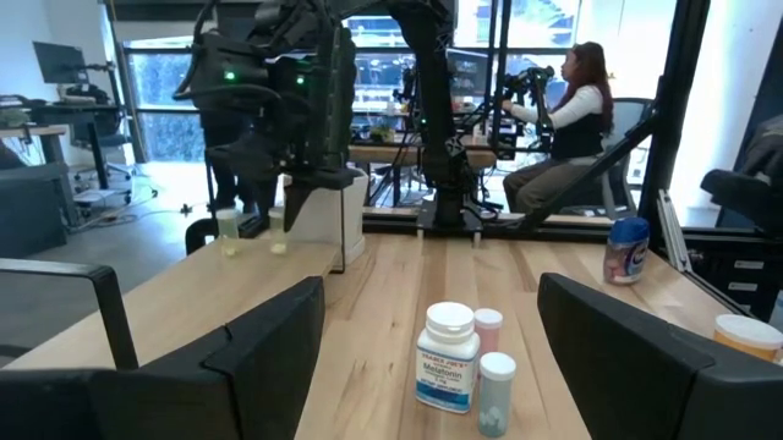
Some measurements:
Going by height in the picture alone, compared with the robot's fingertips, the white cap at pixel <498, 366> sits lower.
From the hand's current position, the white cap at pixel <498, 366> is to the right.
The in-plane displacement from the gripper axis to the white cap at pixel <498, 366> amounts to 67 millimeters to the right and 146 millimeters down.
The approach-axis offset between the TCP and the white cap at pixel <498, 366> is 146 millimeters.
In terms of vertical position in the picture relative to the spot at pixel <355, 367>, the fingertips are further up.
